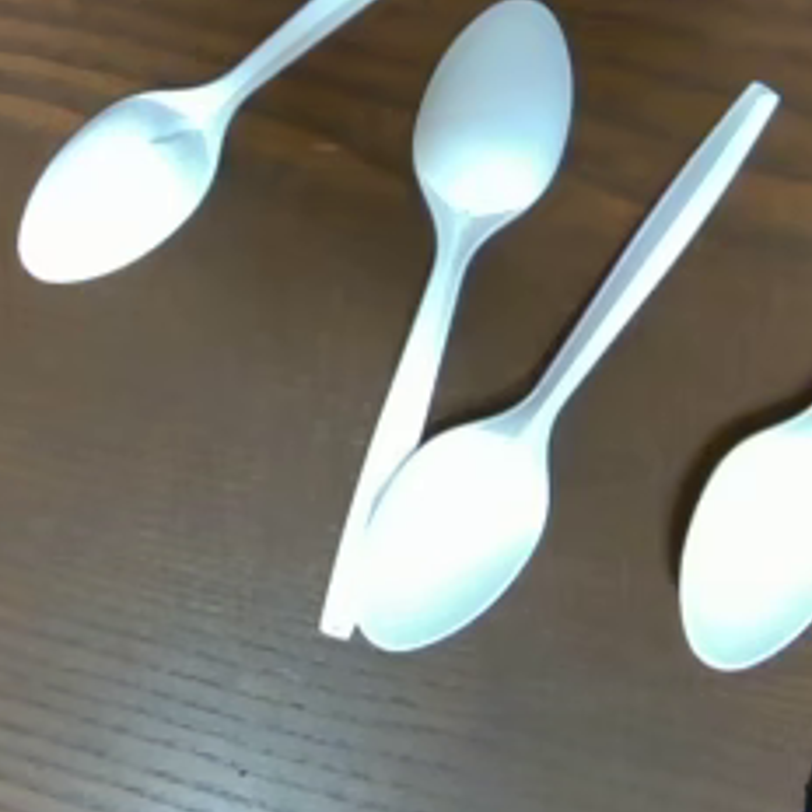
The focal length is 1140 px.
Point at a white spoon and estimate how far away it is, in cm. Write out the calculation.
Location: (456, 523)
Endpoints: (372, 637), (775, 100)
Size in the image = sqrt((775 - 372)^2 + (637 - 100)^2) = 671 px
Physical size ≈ 16.9 cm
Depth = focal length * physical size / size in the image = 1140 * 16.9 / 671 = 28.7 cm
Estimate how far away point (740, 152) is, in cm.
28.4
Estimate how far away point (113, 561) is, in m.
0.30
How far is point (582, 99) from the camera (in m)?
0.29
